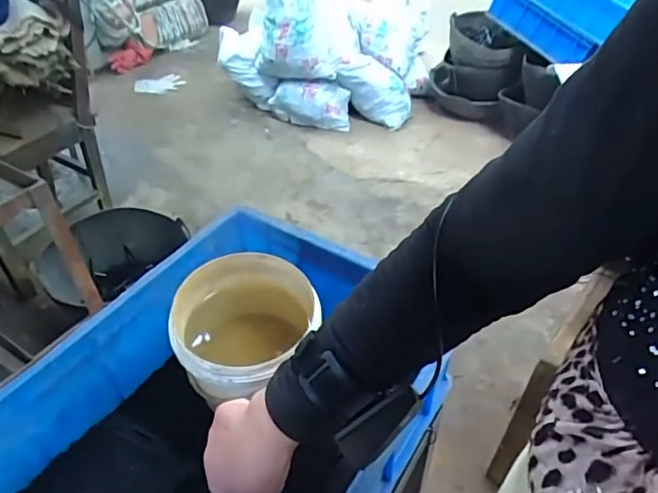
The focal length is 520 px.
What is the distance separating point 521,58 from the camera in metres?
2.456

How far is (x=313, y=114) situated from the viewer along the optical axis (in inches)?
98.30

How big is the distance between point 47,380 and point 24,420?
0.042 m

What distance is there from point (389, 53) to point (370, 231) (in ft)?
3.908

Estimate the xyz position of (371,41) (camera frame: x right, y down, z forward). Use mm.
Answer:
(222, -1060, 2690)

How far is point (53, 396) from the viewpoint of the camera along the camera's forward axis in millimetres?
533

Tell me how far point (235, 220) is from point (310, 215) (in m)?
1.288

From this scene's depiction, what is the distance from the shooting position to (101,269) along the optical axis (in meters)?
1.586

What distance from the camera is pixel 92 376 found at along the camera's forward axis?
57.4cm

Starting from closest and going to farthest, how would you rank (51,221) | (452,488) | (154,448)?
(154,448)
(51,221)
(452,488)

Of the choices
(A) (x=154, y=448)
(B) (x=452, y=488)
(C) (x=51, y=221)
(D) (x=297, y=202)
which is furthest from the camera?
(D) (x=297, y=202)

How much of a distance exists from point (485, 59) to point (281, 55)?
980 millimetres

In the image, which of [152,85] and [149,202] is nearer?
[149,202]

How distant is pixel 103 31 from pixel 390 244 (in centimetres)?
184.8

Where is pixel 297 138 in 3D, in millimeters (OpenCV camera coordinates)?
(-140, -495, 2382)

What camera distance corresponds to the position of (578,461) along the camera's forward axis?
19.8 cm

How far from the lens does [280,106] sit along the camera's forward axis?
2.488 meters

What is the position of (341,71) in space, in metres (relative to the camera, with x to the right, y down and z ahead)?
(0.062, -0.829, 2.471)

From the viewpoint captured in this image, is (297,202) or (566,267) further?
(297,202)

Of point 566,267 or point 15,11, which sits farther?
point 15,11

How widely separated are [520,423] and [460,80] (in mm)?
1907

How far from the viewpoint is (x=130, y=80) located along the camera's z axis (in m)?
2.610

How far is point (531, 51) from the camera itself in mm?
2454
